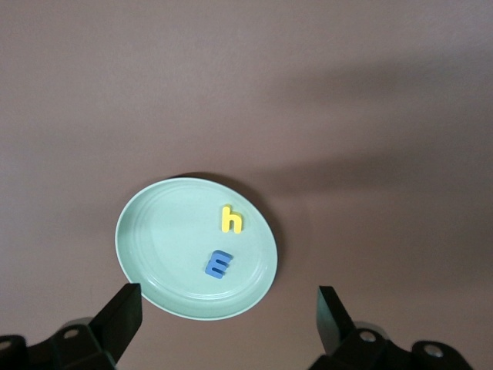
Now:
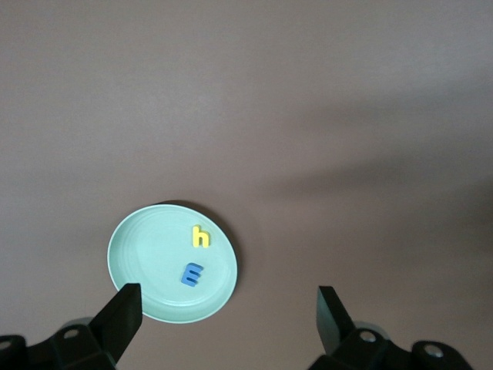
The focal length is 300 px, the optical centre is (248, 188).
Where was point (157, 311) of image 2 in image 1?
[175, 304]
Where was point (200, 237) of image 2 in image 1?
[231, 220]
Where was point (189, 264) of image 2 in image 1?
[216, 251]
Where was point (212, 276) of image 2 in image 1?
[244, 267]
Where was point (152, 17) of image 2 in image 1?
out of view
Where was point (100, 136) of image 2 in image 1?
[103, 86]
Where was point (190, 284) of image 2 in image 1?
[216, 275]
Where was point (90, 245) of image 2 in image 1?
[95, 225]
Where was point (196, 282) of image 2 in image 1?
[223, 273]
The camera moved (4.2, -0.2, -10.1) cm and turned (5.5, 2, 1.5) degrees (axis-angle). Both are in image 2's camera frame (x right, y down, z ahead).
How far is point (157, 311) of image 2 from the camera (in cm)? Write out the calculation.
In image 1: (175, 304)
Lens distortion: small
With the camera's turn undone = (175, 304) rotated by (-5.5, -2, -1.5) degrees = (164, 342)
Shift in y = 342 - 311 = 31 px
Pixels from centre = 342 - 188 = 154 px
Depth = (focal length · move down - pixels from centre · move ahead) / shift = (300 · (-0.2) - 154 · (-10.1)) / 31 = (-60 - (-1555.4)) / 31 = 1495.4 / 31 = 48.2 cm
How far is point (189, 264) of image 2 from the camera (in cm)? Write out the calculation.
In image 1: (216, 251)
Lens distortion: small
With the camera's turn undone = (216, 251) rotated by (-5.5, -2, -1.5) degrees = (206, 283)
Shift in y = 283 - 264 = 19 px
Pixels from centre = 283 - 188 = 95 px
Depth = (focal length · move down - pixels from centre · move ahead) / shift = (300 · (-0.2) - 95 · (-10.1)) / 19 = (-60 - (-959.5)) / 19 = 899.5 / 19 = 47.3 cm
